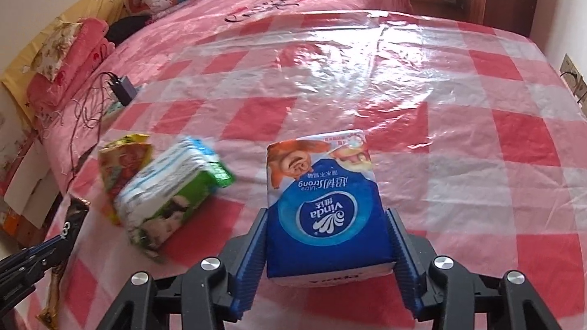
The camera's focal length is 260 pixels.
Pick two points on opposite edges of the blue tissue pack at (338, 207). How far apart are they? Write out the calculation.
True size: about 4.9 cm
Endpoints: (267, 219), (380, 200)
Size in the image = sqrt((380 - 267)^2 + (219 - 200)^2) = 115 px
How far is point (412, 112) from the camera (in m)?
0.191
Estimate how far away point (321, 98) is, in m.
0.220
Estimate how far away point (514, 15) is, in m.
0.967
